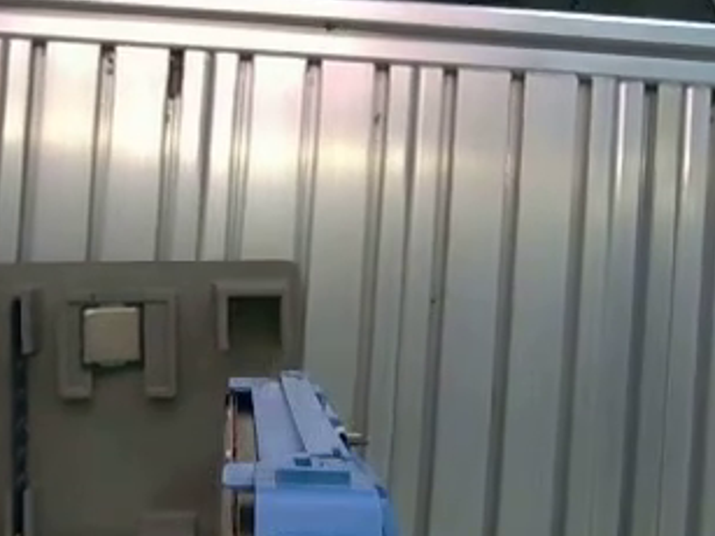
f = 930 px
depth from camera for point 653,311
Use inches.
I'd estimate 22.3 inches.
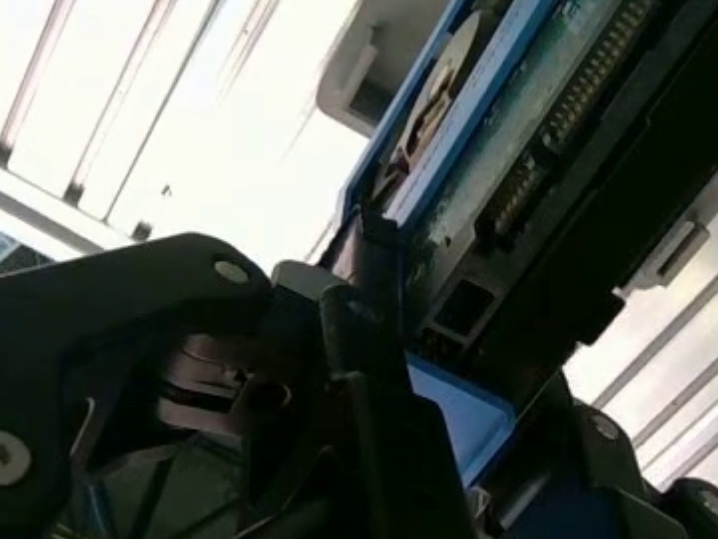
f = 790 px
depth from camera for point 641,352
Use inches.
I'd estimate 17.9 inches.
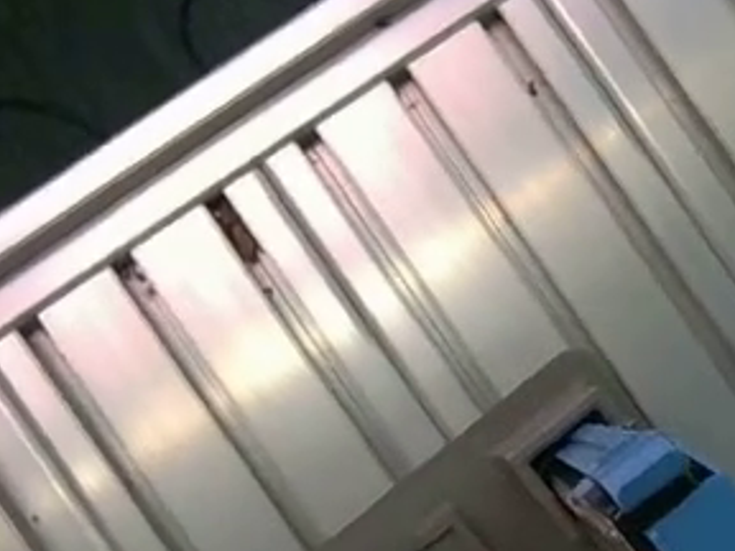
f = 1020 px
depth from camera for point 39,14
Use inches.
I'd estimate 50.7 inches.
